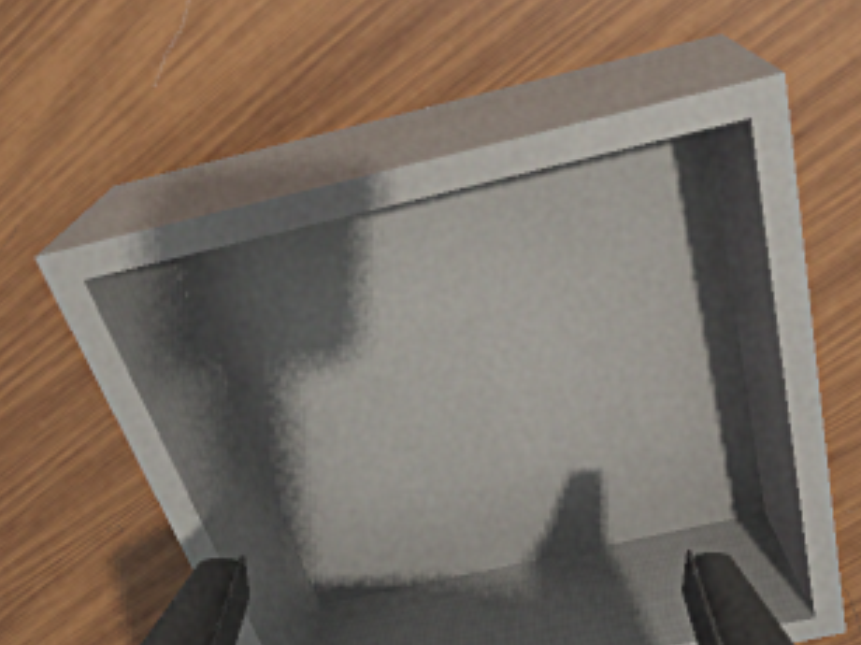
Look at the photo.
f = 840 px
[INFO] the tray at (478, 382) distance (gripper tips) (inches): 2.5
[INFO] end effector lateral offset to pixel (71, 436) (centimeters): left by 9.7
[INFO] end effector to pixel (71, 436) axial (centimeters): 6.6
